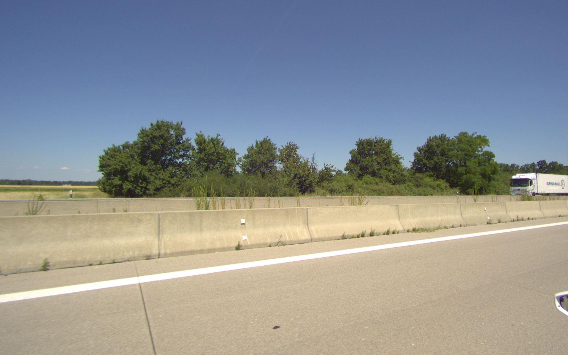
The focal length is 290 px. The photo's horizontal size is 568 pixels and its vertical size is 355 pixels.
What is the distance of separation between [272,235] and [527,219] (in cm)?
1183

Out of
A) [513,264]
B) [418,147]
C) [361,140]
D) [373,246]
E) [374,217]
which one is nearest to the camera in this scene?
[513,264]

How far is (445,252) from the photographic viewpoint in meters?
6.19

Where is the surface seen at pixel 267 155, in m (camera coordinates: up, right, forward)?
(3.25, -2.63, 41.22)

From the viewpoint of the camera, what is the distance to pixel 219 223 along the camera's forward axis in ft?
20.7

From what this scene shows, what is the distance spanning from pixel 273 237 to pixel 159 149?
91.7 ft

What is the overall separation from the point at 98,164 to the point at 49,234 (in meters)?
29.5

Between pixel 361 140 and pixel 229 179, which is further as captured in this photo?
pixel 361 140

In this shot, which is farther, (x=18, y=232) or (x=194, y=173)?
(x=194, y=173)

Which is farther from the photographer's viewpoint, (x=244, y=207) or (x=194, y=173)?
(x=194, y=173)

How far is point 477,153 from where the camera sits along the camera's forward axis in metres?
58.0

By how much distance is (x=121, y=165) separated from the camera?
2878 centimetres

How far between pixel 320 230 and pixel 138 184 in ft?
91.1

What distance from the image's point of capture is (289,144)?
1585 inches

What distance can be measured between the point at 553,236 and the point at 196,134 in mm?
35495

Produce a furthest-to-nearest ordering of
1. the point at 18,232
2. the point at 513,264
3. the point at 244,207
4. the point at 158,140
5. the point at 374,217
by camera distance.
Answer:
the point at 158,140
the point at 374,217
the point at 244,207
the point at 513,264
the point at 18,232

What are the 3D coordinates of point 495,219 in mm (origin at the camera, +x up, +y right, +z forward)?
(-1584, 8638, 12029)

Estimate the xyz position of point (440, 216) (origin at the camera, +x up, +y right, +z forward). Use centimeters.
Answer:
(-126, 546, 1034)

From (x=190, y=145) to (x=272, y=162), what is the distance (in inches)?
483

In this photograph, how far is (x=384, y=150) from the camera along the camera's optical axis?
50.9m

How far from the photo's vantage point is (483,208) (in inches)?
472

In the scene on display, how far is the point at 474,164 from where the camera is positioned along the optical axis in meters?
54.1

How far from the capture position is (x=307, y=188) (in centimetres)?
3924
